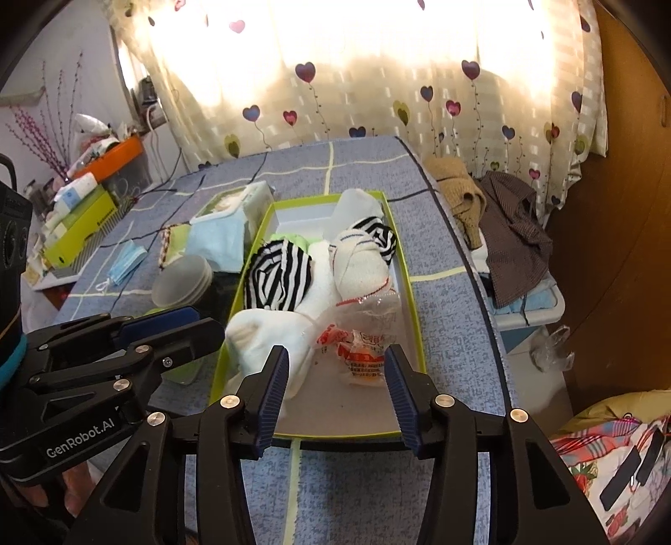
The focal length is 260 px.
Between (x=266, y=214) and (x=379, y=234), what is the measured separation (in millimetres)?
154

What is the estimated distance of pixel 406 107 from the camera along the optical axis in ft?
1.807

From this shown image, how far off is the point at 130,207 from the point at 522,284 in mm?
1179

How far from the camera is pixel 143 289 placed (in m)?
0.312

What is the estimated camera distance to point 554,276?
69.8cm

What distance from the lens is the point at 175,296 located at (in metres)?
0.206

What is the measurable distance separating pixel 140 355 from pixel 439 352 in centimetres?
20.6

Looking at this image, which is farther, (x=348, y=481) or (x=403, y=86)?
(x=403, y=86)

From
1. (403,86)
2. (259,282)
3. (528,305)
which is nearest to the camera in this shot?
(259,282)

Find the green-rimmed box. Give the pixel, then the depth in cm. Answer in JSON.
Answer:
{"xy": [413, 312], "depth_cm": 18.8}

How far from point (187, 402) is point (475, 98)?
91.2 cm

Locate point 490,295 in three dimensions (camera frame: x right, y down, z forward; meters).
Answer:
(0.394, 0.026, 0.570)

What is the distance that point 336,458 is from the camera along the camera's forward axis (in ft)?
0.505

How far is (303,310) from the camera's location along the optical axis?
8.36 inches

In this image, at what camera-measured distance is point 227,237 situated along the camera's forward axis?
10.22 inches

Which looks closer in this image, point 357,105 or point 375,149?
point 375,149

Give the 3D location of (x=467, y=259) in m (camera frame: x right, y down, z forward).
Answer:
(0.144, -0.028, 0.252)

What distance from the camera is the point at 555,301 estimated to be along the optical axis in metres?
0.553
